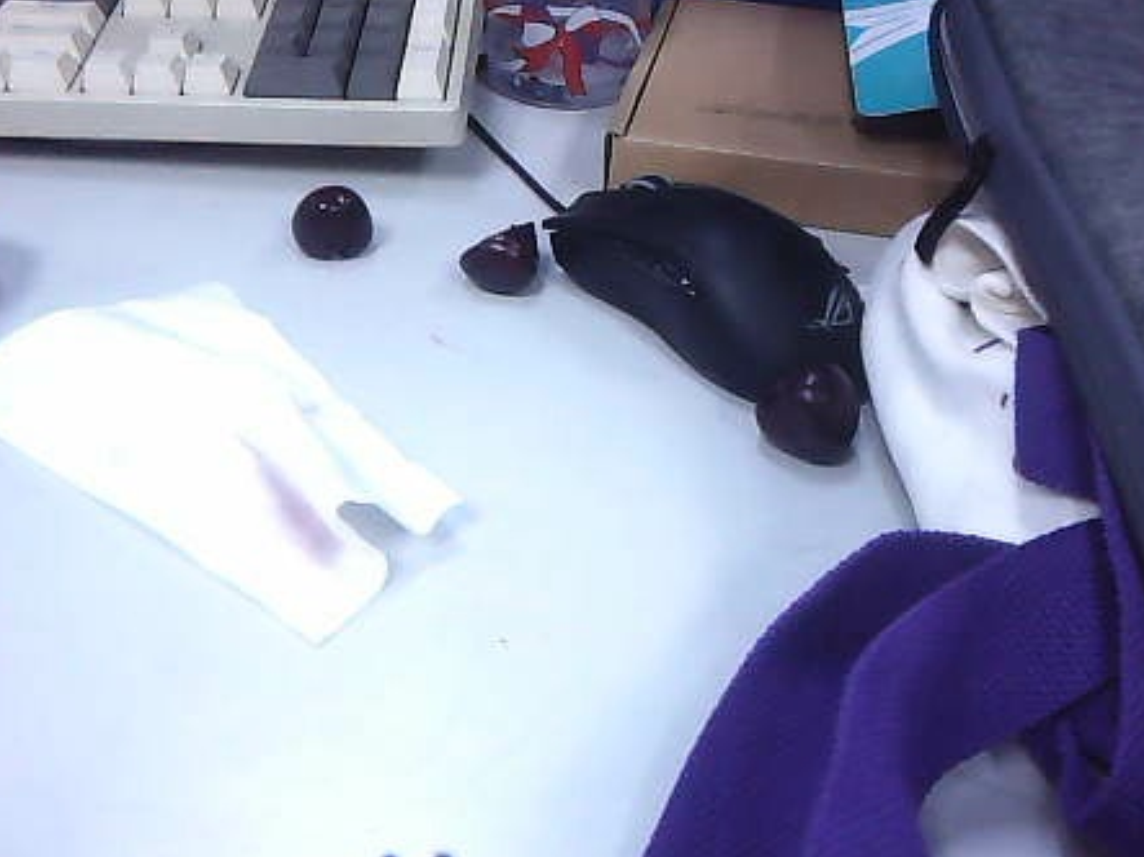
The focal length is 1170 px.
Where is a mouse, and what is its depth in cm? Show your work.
Location: (742, 290)
Opposite edges: (676, 349), (774, 213)
Apparent size = √((774 - 676)² + (349 - 213)²) = 168 px
True size ≈ 5.5 cm
Distance from the camera = focal length × true size / apparent size = 1170 × 5.5 / 168 = 38.3 cm
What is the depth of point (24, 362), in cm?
36.0
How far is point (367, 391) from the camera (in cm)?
36.2
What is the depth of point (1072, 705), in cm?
23.4
